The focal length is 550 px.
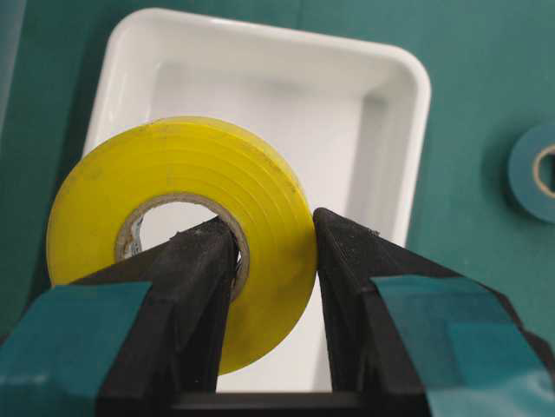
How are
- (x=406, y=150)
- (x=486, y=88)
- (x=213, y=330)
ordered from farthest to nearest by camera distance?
(x=486, y=88) > (x=406, y=150) > (x=213, y=330)

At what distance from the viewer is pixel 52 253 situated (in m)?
0.142

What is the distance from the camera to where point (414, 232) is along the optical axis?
40.5 centimetres

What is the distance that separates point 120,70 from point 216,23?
7.8 cm

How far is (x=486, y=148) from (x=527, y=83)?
5.8cm

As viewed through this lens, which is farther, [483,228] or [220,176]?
[483,228]

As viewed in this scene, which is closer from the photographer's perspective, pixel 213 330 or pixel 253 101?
pixel 213 330

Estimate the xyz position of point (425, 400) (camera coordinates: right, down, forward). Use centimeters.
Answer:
(2.0, 2.5, 6.9)

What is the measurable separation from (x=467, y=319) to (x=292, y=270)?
0.229ft

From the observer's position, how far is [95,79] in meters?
0.437

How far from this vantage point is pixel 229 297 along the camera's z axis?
149mm

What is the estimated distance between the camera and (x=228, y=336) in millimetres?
152

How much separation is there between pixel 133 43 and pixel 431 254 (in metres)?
0.267

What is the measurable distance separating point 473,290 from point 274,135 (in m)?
0.338

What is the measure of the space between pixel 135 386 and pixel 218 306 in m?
0.063

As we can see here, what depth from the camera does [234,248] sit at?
15.3 cm

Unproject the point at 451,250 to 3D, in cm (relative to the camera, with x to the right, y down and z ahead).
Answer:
(13.2, 3.4, 40.1)

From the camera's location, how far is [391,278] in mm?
100

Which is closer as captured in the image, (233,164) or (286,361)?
(233,164)

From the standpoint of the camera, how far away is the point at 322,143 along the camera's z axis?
1.369ft

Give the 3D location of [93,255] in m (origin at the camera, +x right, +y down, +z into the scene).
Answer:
(-0.046, 0.013, 0.143)

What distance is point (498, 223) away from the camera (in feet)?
1.315

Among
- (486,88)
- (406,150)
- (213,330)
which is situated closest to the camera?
(213,330)
